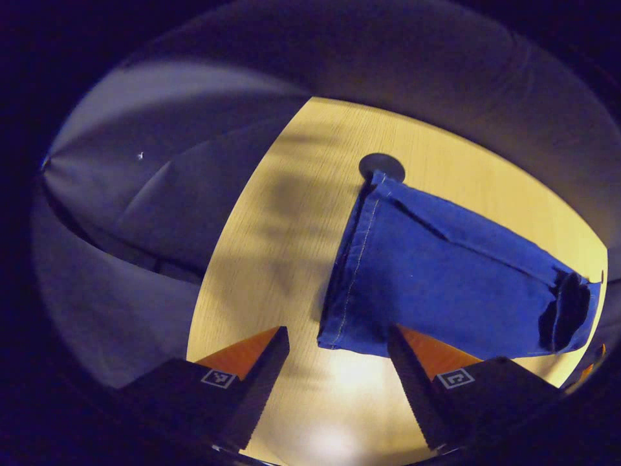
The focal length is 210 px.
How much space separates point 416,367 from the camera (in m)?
0.07

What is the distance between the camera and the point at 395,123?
21.5 cm

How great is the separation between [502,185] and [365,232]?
0.22m

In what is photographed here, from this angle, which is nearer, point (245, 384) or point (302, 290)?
point (245, 384)

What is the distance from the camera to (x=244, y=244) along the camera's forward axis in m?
0.19

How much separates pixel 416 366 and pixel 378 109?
0.31 m

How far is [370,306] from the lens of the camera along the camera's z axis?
0.531 ft

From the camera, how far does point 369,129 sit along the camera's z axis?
0.699 ft

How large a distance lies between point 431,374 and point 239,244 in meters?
0.18

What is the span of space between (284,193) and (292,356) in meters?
0.17

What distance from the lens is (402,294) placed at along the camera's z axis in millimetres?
162

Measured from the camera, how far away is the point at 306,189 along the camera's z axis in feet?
0.65

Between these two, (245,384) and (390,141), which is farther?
(390,141)

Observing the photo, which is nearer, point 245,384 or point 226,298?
point 245,384

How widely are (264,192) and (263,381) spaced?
7.01 inches

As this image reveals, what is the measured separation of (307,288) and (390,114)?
26.4 centimetres

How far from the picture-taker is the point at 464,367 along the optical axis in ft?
0.18

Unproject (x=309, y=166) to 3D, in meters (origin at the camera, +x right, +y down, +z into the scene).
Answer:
(-0.003, -0.078, 0.203)

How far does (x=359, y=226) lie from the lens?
181mm

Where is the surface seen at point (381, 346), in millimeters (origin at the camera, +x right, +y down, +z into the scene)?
(59, 113, 148)

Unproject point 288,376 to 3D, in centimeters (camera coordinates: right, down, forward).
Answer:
(-2.7, 15.2, 15.1)
